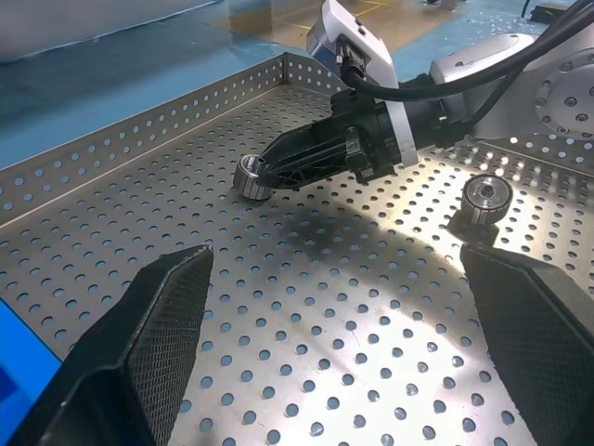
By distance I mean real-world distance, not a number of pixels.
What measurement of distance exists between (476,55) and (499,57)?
0.014 meters

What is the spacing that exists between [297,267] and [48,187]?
22.7 centimetres

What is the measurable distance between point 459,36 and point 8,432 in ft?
2.714

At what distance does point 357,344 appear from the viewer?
21.4cm

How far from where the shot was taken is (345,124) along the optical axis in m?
0.252

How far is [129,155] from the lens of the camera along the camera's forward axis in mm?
357

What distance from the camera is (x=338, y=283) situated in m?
0.246

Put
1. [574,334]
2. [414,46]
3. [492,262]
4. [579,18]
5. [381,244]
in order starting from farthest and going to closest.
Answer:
1. [414,46]
2. [381,244]
3. [579,18]
4. [492,262]
5. [574,334]

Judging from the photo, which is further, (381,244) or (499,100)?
(381,244)

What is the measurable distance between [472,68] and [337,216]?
5.46 inches

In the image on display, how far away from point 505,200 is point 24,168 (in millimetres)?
375

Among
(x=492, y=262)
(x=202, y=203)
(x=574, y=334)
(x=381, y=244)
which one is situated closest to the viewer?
(x=574, y=334)

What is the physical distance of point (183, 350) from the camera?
0.081m

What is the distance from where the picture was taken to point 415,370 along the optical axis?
20.2 centimetres

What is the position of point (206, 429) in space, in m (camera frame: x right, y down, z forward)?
(-0.046, 0.101, 0.180)

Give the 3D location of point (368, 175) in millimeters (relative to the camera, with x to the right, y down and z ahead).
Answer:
(50, -36, 264)

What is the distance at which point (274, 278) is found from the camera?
0.251 meters

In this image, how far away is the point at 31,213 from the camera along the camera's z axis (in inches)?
11.93

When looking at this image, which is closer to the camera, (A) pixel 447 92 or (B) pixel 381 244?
(A) pixel 447 92

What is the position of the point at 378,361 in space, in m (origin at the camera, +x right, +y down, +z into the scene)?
(0.045, 0.077, 0.206)

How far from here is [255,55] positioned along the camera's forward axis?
0.595 metres

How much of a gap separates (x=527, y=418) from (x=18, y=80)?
66.2cm

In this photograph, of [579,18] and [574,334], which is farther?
[579,18]
